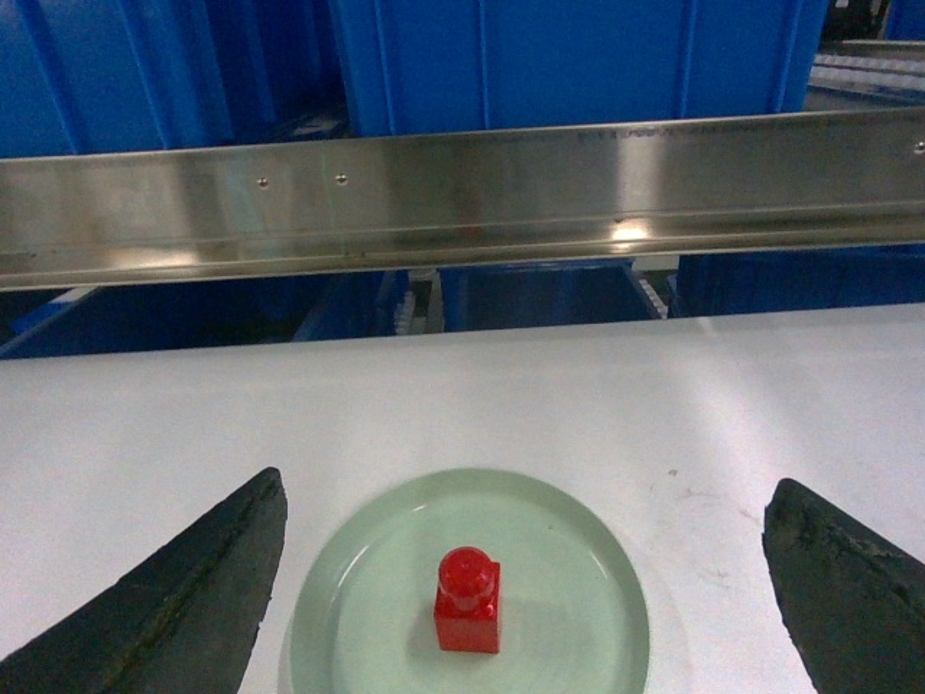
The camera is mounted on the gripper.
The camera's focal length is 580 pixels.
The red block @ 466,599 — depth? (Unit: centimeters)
27.1 cm.

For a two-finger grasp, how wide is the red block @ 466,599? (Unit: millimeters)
31 mm.

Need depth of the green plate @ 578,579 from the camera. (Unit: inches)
12.8 in.

